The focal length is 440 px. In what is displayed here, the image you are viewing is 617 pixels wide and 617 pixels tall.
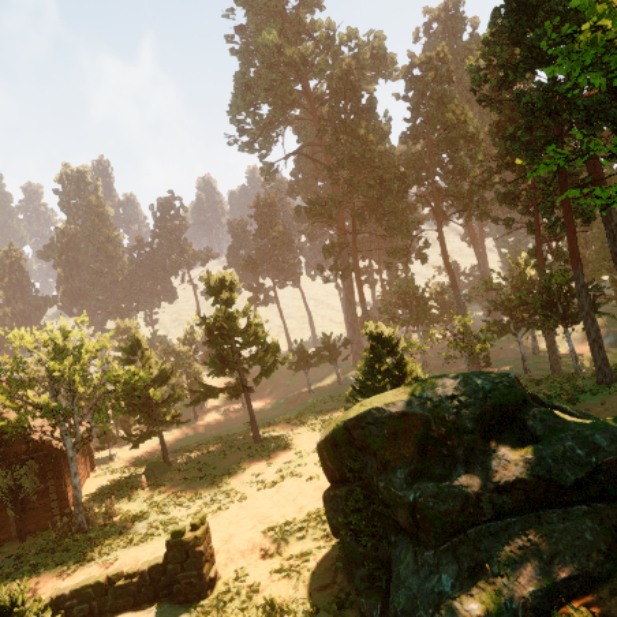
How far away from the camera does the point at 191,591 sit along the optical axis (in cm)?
1283

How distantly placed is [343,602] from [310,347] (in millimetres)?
63040

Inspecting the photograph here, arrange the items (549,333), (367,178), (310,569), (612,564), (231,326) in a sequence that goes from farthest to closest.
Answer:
(367,178) > (549,333) > (231,326) > (310,569) > (612,564)

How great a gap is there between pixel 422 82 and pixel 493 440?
40.3 meters

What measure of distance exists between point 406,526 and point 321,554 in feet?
17.1

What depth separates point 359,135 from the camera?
39.9 meters

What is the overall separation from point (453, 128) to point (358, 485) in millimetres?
36424

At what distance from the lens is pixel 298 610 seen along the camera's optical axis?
11325 millimetres

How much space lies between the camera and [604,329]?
4197cm

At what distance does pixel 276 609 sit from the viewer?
11439 mm

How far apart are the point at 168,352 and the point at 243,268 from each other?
15.7 m

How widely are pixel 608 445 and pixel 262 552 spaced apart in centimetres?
1202

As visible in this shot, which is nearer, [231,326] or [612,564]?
[612,564]

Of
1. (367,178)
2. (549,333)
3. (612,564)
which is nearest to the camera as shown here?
(612,564)

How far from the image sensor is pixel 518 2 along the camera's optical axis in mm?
20787

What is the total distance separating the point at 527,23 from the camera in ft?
66.6

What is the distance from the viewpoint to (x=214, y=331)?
85.4 ft

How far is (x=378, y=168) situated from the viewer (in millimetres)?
40608

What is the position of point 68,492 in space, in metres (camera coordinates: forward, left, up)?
(24.71, 13.57, -10.37)

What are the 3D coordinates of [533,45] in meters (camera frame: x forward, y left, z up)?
(20.55, -10.57, 12.40)

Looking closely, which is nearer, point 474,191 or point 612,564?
point 612,564

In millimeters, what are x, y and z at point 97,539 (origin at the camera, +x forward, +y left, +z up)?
(19255, 9293, -10172)

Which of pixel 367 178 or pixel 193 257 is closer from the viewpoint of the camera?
pixel 367 178
